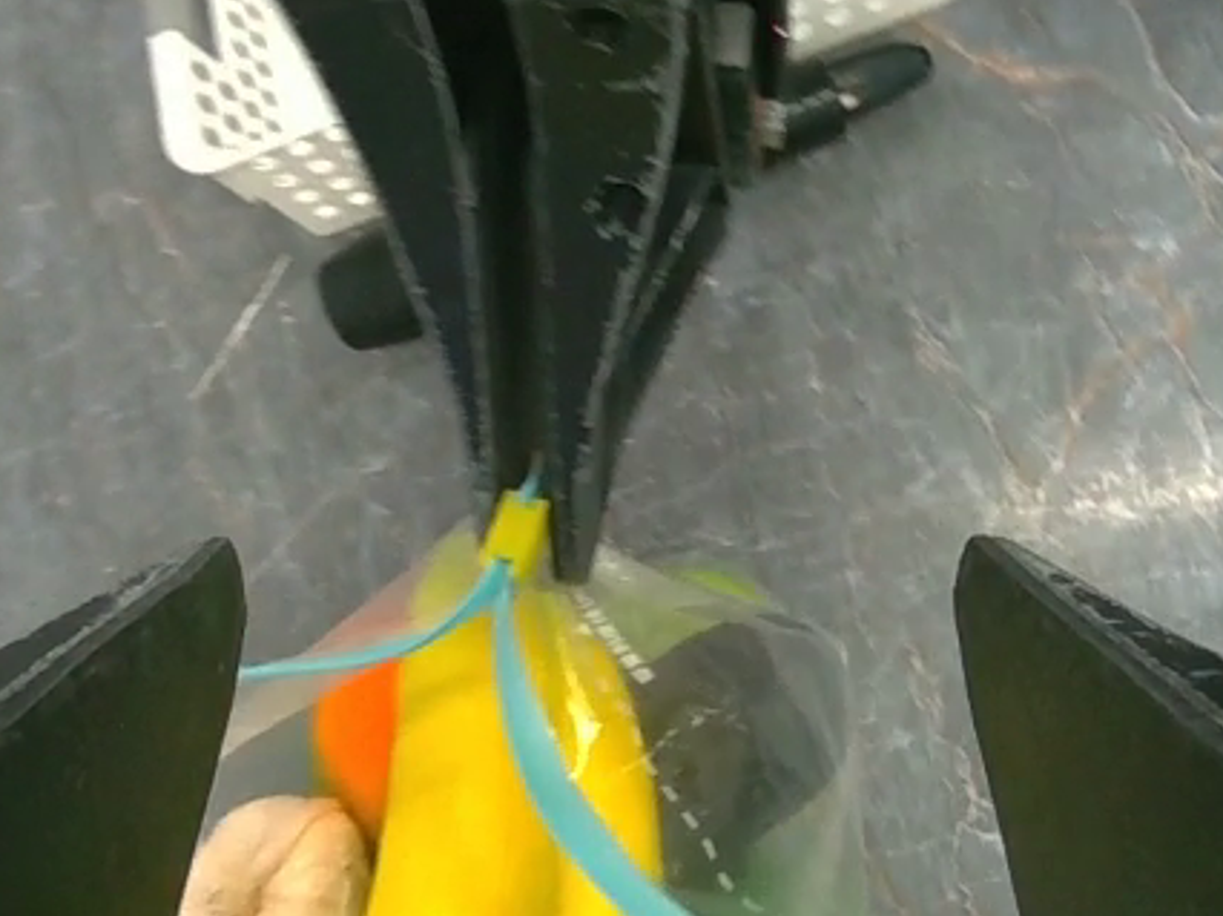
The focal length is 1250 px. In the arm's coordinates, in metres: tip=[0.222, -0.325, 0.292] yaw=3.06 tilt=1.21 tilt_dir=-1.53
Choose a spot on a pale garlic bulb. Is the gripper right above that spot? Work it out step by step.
Pale garlic bulb: pixel (277, 871)
Where the gripper would land: (874, 716)
Offset right in the image ≈ -0.118 m
Offset up in the image ≈ -0.042 m
Image right, in the arm's axes = (cos(yaw), sin(yaw)) = (cos(3.06), sin(3.06)) = (-0.997, 0.082)
Image up, in the arm's axes = (-sin(yaw), cos(yaw)) = (-0.082, -0.997)
Move = offset right · image right + offset up · image up = -0.118 · (-0.997, 0.082) + (-0.042) · (-0.082, -0.997) = (0.121, 0.032) m
New position = tip + move = (0.222, -0.325) + (0.121, 0.032) = (0.343, -0.293) m
Distance to move = √(0.121² + 0.032²) = 0.125 m
Lined up (within 0.02 m)? 0.125 ≥ 0.02, so no
